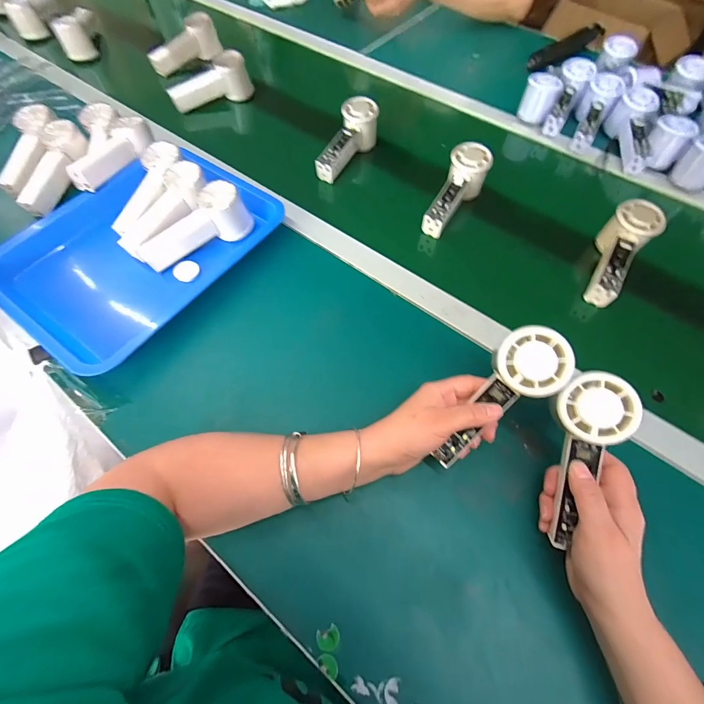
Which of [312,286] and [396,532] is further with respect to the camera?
[312,286]

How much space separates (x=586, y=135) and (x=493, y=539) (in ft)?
2.129

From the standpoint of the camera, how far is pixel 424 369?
46.4cm

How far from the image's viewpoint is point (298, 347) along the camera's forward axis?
46.9cm

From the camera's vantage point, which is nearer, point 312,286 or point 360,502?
point 360,502

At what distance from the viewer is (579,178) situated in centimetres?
62.6

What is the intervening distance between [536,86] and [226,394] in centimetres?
73.4

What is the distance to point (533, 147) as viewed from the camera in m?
0.675

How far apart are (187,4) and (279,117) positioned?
656 millimetres

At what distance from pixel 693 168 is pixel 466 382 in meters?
0.571

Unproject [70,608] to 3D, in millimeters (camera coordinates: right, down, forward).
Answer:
(-129, 117, 158)

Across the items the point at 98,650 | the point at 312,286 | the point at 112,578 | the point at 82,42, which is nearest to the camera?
the point at 98,650

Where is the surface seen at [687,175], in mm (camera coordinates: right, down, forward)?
(540, -284, 553)

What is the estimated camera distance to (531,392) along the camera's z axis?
0.292 meters

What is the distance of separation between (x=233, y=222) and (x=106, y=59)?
709 millimetres

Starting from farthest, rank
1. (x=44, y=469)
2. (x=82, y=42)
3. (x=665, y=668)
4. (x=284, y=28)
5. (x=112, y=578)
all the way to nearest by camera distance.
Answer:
1. (x=284, y=28)
2. (x=82, y=42)
3. (x=44, y=469)
4. (x=665, y=668)
5. (x=112, y=578)

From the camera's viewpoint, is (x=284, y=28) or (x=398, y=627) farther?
(x=284, y=28)

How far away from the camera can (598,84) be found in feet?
1.999

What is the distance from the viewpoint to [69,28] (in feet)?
2.344

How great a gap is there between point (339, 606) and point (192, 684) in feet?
0.460

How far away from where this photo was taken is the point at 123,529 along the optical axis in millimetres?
208

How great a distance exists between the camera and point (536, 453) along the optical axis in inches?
14.07

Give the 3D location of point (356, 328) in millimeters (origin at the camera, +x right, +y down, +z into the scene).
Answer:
(6, -33, 474)
